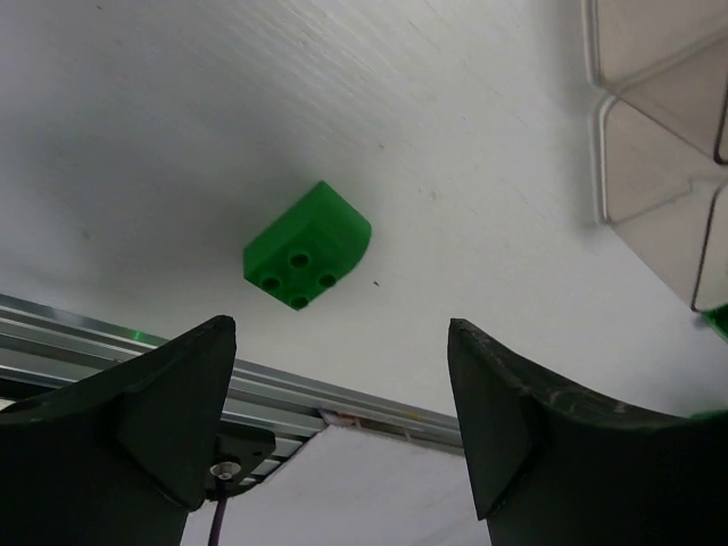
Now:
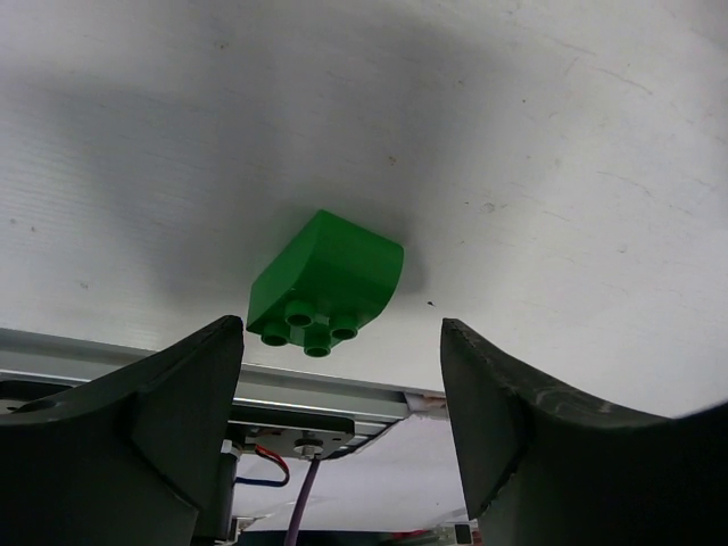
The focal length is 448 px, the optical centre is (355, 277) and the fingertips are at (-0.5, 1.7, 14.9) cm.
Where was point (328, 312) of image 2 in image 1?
[317, 263]
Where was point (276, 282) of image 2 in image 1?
[276, 239]
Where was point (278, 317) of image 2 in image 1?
[276, 264]
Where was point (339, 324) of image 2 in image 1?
[326, 271]
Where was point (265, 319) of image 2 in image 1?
[263, 267]
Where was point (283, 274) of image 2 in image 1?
[284, 232]
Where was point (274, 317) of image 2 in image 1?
[272, 265]
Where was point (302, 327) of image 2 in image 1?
[297, 270]
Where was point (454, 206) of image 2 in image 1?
[411, 192]
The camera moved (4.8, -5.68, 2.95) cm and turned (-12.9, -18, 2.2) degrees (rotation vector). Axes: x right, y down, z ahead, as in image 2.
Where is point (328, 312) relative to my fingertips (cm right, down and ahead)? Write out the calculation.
Same point in image 1: (317, 263)
Lens distortion: small
Without the rotation = (317, 263) rotated by (12.9, 18, -2.2) degrees = (459, 156)
Parallax in y = 156 - 312 = -156 px
Pixels from centre = 156 - 277 = -121 px
Depth = (focal length · move down - pixels from centre · move ahead) / parallax = (448 · (-5.68) - (-121) · 2.95) / (-156) = (-2544.64 - (-356.95)) / (-156) = -2187.69 / (-156) = 14.0 cm
Right of the camera = (x - centre x) · depth / focal length = (328 - 355) · 14.0 / 448 = -0.8 cm
Down from the camera = (y - centre y) · depth / focal length = (312 - 277) · 14.0 / 448 = 1.1 cm
From the fingertips = (right, down, depth) - fingertips = (-0.8, 1.1, 14.0) - (-0.5, 1.7, 14.9) = (-0.3, -0.6, -0.9) cm
Is that point where the fingertips would close? maybe
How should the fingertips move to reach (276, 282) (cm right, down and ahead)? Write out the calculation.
Same point in image 1: (276, 239)
Lens distortion: small
Without the rotation = (276, 239) rotated by (12.9, 18, -2.2) degrees = (415, 134)
Parallax in y = 134 - 282 = -148 px
Pixels from centre = 134 - 277 = -143 px
Depth = (focal length · move down - pixels from centre · move ahead) / parallax = (448 · (-5.68) - (-143) · 2.95) / (-148) = (-2544.64 - (-421.85)) / (-148) = -2122.79 / (-148) = 14.3 cm
Right of the camera = (x - centre x) · depth / focal length = (276 - 355) · 14.3 / 448 = -2.5 cm
Down from the camera = (y - centre y) · depth / focal length = (282 - 277) · 14.3 / 448 = 0.2 cm
From the fingertips = (right, down, depth) - fingertips = (-2.5, 0.2, 14.3) - (-0.5, 1.7, 14.9) = (-2.0, -1.5, -0.6) cm
Is that point where the fingertips would close? maybe
